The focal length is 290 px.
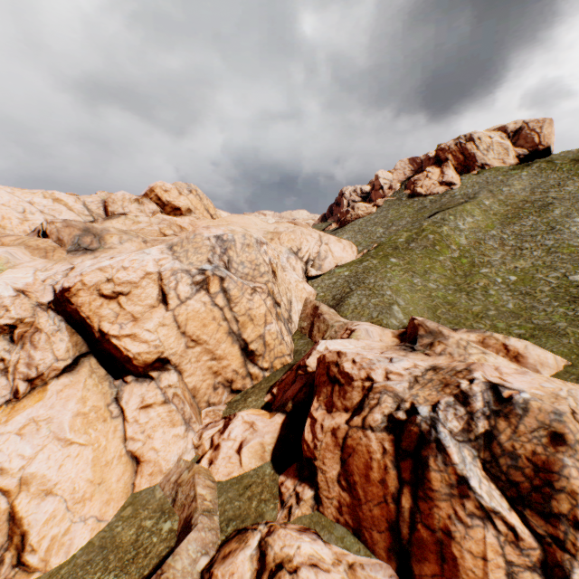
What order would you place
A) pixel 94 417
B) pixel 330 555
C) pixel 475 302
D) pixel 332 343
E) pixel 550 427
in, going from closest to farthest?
pixel 550 427
pixel 330 555
pixel 94 417
pixel 332 343
pixel 475 302

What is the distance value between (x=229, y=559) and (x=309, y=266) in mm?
36319

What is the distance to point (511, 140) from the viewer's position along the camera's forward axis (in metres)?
75.2

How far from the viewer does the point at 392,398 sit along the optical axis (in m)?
15.1

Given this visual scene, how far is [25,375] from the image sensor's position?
1994 centimetres

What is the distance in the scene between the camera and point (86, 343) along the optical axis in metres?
22.3

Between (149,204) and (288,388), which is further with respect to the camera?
(149,204)

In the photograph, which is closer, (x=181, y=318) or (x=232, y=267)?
(x=181, y=318)

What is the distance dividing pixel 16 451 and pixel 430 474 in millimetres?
22174

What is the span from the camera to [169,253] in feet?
84.8

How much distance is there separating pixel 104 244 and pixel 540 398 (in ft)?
120

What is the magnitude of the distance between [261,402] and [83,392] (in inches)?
522

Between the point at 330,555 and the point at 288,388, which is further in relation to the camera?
the point at 288,388

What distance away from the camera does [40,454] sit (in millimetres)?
17000

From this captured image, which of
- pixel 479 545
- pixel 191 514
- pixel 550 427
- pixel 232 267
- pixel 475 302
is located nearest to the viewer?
pixel 479 545

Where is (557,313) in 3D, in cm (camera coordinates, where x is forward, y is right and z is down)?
(2806, 2600, 232)

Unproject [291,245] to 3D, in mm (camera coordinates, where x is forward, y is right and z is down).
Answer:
(43719, 342, -6626)

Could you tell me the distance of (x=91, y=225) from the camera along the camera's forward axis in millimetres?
32188

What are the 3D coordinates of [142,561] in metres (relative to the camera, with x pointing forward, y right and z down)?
(14.40, -7.31, 13.52)

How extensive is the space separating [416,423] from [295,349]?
19616 mm

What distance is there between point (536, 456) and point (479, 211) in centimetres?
5461

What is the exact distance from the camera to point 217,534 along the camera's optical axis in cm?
1489

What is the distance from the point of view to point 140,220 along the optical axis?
37.0m
